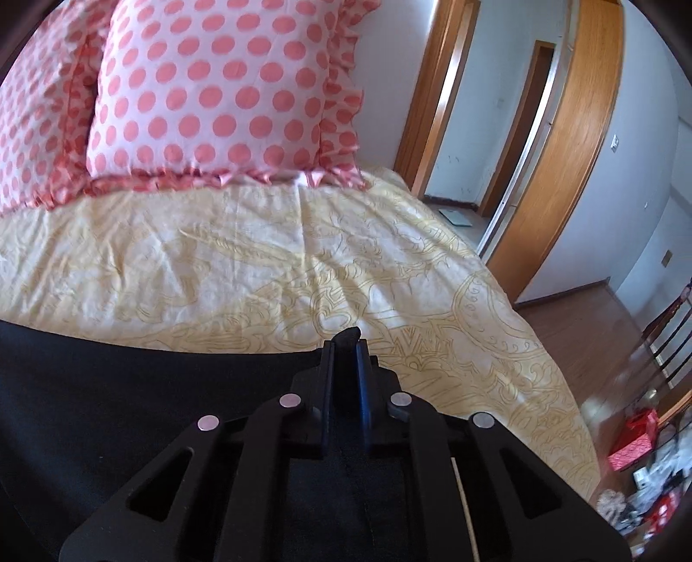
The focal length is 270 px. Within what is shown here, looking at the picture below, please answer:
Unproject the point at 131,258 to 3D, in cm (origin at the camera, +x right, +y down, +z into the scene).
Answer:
(-17.7, -1.9, 16.9)

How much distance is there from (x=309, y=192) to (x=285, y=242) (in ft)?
0.34

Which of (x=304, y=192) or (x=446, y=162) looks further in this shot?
(x=446, y=162)

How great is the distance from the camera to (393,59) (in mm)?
375

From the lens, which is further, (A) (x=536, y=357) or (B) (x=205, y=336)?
(A) (x=536, y=357)

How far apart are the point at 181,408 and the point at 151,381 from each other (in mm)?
24

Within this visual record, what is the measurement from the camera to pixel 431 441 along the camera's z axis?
57mm

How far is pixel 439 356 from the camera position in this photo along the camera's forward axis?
0.536 feet

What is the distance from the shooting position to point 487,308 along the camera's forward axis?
0.21 meters

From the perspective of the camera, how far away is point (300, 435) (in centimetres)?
6.4

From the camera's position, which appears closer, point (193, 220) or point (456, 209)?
point (193, 220)

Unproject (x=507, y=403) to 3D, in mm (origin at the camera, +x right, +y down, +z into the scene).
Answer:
(110, 82, 143)

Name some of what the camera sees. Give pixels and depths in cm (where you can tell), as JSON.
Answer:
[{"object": "wood floor", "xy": [575, 328]}, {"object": "bedspread", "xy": [259, 268], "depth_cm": 19.2}]

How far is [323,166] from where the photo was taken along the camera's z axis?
1.144 ft

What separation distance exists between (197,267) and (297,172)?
0.629 feet

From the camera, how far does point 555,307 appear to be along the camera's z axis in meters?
1.58

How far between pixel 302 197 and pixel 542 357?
0.29 m

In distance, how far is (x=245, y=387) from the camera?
110 mm
